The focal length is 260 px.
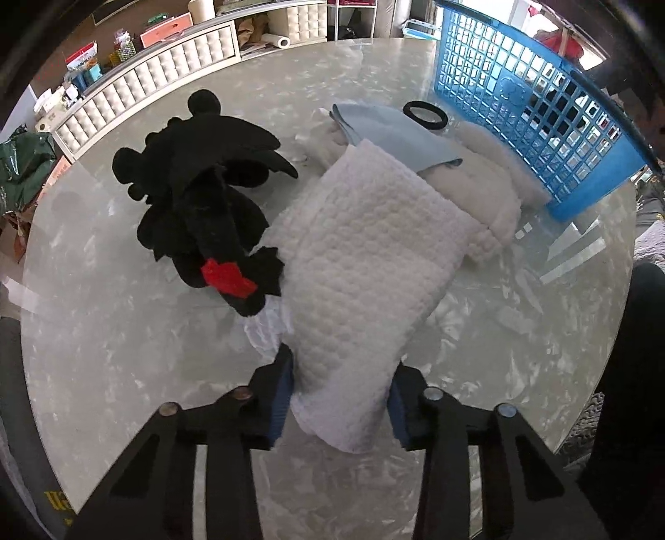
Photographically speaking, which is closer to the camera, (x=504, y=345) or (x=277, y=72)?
(x=504, y=345)

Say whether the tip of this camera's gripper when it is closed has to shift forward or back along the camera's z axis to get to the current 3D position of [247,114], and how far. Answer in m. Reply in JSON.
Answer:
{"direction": "forward", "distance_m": 0.049}

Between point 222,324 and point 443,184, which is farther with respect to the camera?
point 443,184

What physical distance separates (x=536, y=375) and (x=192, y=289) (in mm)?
199

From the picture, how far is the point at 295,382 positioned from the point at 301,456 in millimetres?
36

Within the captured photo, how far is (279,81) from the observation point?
206 millimetres

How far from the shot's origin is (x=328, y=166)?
15.3 centimetres

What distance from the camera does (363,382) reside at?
0.312 ft

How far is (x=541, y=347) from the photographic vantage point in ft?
0.366

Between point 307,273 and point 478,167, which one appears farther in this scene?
point 478,167

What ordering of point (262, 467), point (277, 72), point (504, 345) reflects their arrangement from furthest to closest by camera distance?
point (277, 72), point (504, 345), point (262, 467)

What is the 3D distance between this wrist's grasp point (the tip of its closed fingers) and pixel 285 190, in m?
0.096

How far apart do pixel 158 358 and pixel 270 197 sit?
11.3 centimetres

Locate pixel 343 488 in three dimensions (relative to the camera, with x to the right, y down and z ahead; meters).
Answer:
(0.003, 0.095, 0.087)

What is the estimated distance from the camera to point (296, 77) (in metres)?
0.209

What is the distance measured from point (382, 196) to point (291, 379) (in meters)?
0.090

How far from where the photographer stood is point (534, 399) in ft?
0.329

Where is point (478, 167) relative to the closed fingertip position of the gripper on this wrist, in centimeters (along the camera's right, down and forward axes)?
(10.8, -12.0, 3.0)

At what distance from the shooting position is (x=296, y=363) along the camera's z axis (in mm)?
104

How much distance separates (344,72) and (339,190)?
0.718 feet

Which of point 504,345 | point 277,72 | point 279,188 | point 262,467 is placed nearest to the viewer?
point 262,467

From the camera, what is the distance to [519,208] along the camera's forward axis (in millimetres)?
148

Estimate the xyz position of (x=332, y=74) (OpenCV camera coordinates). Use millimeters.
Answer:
(-4, -222, 213)

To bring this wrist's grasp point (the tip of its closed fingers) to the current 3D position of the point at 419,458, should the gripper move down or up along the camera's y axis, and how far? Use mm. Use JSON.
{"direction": "down", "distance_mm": 49}

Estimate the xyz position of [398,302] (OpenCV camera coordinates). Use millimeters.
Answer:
(26, 10, 107)

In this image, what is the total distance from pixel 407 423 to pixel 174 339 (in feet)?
0.373

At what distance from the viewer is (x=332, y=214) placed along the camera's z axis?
111mm
